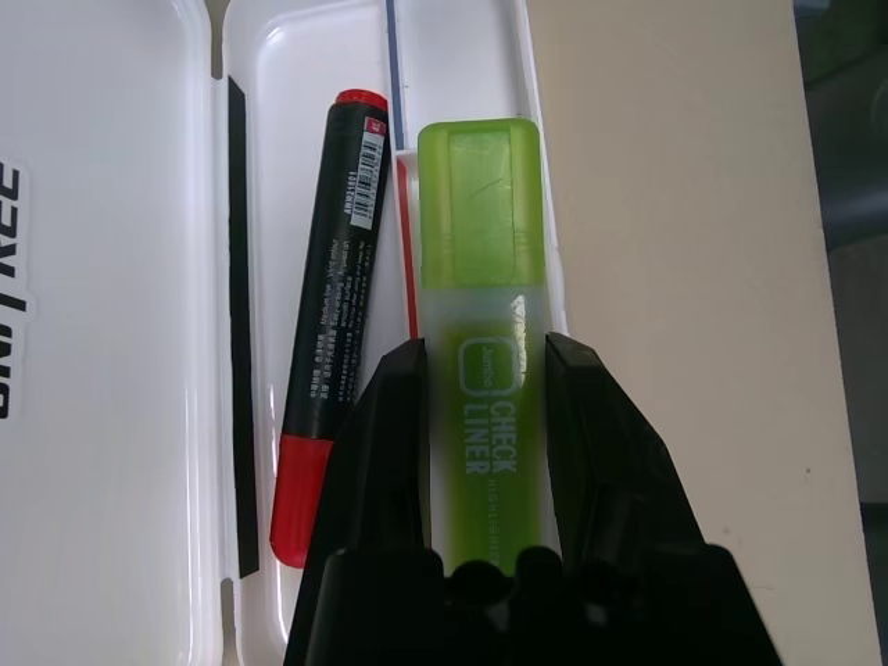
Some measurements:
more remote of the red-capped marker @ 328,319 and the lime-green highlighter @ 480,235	red-capped marker
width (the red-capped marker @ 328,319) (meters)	0.02
